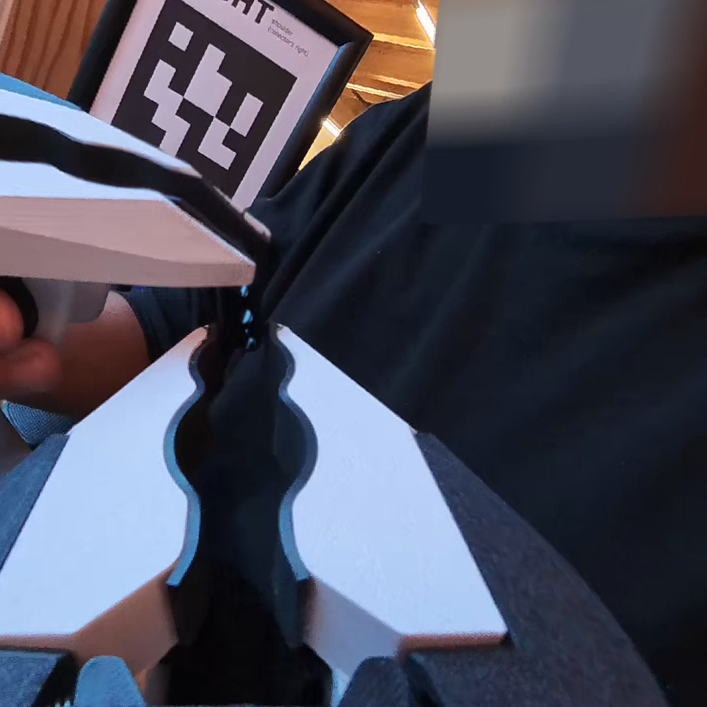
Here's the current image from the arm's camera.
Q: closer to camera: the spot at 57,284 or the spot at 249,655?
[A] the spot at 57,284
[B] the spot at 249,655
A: A
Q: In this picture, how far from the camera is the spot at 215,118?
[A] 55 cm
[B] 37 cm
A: A
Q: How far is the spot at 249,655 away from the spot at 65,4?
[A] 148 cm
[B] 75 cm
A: B
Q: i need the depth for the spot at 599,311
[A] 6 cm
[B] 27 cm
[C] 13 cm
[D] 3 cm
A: B
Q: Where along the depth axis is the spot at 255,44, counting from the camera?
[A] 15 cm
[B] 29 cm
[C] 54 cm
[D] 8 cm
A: C
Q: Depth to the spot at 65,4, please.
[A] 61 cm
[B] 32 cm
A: A
